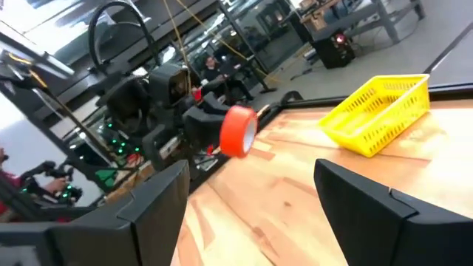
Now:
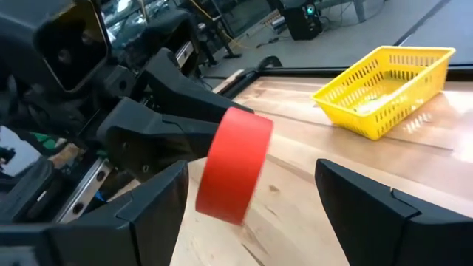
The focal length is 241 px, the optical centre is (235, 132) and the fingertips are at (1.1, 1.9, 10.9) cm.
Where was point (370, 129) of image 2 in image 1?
[364, 148]
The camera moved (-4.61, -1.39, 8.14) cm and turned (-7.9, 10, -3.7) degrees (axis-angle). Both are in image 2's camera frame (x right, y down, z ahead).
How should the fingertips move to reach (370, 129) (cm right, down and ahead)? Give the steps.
Same point in image 1: (364, 148)
Lens distortion: small
Without the rotation = (364, 148) rotated by (7.9, -10, 3.7) degrees = (314, 121)
Disparity in x = 314 - 370 = -56 px
Pixels from centre = 314 - 235 = 79 px
Depth = (focal length * move right - pixels from centre * move ahead) / disparity = (241 * (-4.61) - 79 * 8.14) / (-56) = (-1111.01 - 643.06) / (-56) = -1754.07 / (-56) = 31.3 cm
Right of the camera = (x - centre x) * depth / focal length = (370 - 235) * 31.3 / 241 = 17.5 cm
Down from the camera = (y - centre y) * depth / focal length = (129 - 132) * 31.3 / 241 = -0.4 cm
From the fingertips = (right, down, depth) - fingertips = (17.5, -0.4, 31.3) - (1.1, 1.9, 10.9) = (16.4, -2.3, 20.4) cm
Would closing now pinch that exact spot? no
